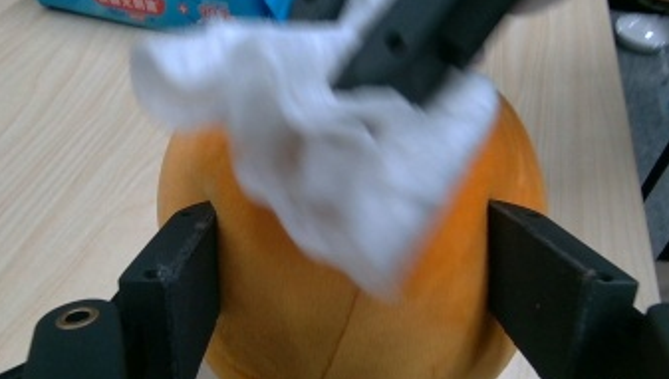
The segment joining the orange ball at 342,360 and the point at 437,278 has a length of 2 cm.
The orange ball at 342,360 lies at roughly 7 cm from the camera.
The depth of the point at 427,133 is 8 cm.
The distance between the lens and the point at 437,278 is 8 cm.
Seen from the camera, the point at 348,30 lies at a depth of 7 cm.
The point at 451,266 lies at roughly 8 cm from the camera.
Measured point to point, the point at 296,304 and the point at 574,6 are 36 cm apart.
